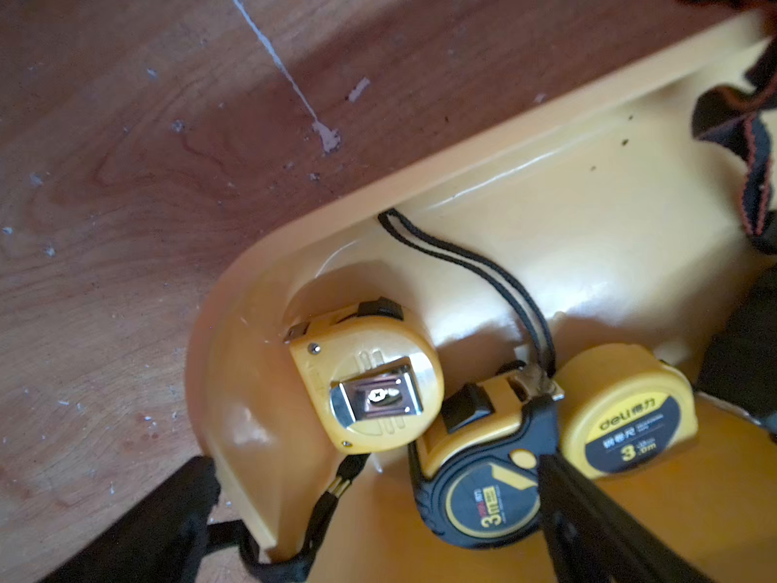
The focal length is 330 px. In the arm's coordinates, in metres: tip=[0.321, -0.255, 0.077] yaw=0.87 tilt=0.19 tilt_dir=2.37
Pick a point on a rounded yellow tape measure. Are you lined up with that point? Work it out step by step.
Rounded yellow tape measure: pixel (627, 406)
Spot straight below the gripper: (367, 408)
Gap right in the image ~ 0.098 m
Gap up in the image ~ -0.002 m
Image right, in the arm's axes = (cos(yaw), sin(yaw)) = (cos(0.87), sin(0.87)) = (0.645, 0.764)
Image up, in the arm's axes = (-sin(yaw), cos(yaw)) = (-0.764, 0.645)
Move = gap right * image right + gap up * image up = 0.098 * (0.645, 0.764) + (-0.002) * (-0.764, 0.645) = (0.065, 0.074) m
New position = tip + move = (0.321, -0.255) + (0.065, 0.074) = (0.386, -0.181) m
Distance to move = sqrt(0.065**2 + 0.074**2) = 0.098 m
Lined up (within 0.02 m)? 0.098 >= 0.02, so no
